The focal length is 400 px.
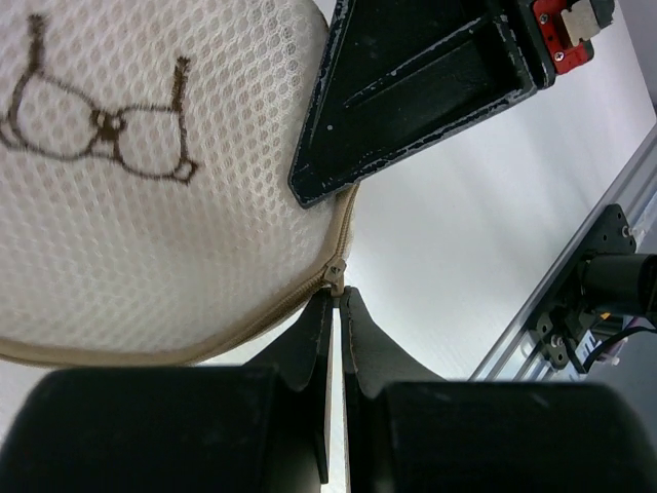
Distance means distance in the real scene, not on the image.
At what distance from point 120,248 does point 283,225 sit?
0.186 ft

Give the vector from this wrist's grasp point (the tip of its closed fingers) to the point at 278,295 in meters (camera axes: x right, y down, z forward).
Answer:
(-0.021, -0.001, 0.000)

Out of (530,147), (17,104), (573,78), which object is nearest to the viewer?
(17,104)

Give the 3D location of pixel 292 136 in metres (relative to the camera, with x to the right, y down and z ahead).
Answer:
(-0.015, -0.040, 0.143)

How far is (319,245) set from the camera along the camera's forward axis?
0.148 m

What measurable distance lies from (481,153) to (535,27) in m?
0.263

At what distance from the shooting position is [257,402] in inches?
1.30

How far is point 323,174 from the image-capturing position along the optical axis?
138 mm

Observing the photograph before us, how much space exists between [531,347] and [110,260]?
1.260 feet

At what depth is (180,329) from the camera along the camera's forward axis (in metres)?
0.147

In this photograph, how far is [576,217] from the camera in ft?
1.408

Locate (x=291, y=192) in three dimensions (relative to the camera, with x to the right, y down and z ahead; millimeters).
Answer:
(-15, -20, 146)

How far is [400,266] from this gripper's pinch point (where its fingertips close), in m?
0.169

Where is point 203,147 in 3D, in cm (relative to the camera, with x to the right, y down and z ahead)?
(-4.5, -3.4, 13.7)

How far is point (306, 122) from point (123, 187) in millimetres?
65

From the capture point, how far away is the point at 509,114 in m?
0.373

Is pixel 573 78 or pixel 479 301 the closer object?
pixel 479 301

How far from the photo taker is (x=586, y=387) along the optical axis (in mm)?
33

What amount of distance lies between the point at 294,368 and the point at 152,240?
88mm

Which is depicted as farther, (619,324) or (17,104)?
(619,324)

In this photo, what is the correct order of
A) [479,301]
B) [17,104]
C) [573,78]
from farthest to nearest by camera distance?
[573,78], [479,301], [17,104]

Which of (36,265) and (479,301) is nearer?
(36,265)

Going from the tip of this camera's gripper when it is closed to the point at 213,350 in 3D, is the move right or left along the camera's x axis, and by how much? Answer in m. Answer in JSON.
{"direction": "left", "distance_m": 0.045}

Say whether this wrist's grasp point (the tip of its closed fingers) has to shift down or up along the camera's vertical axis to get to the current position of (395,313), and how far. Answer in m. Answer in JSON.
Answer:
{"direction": "down", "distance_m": 0.032}

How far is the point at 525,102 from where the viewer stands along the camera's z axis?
384 millimetres

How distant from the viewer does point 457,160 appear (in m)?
0.339
